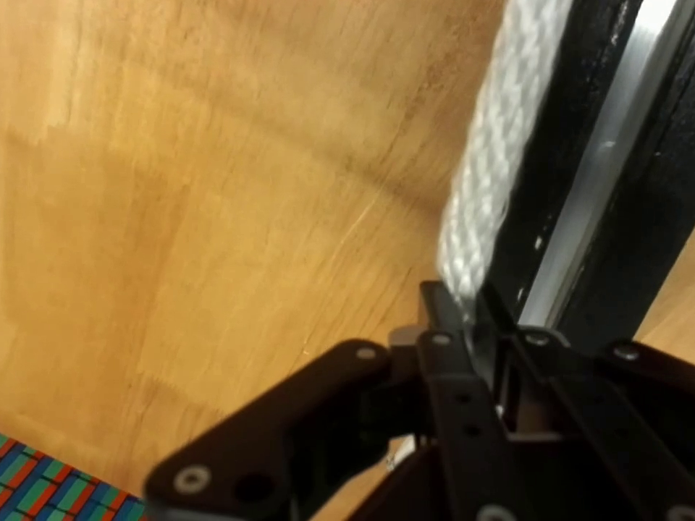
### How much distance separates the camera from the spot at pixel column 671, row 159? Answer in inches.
That's 6.2 inches.

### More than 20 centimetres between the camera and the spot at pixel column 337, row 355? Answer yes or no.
no

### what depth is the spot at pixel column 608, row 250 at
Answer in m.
About 0.178 metres.

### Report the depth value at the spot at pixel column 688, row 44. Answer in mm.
Estimated at 141 millimetres.

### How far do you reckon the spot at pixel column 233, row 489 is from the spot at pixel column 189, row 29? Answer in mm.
Around 205 millimetres, point to point.

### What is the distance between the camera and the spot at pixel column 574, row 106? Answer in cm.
I'd estimate 15.4 centimetres.

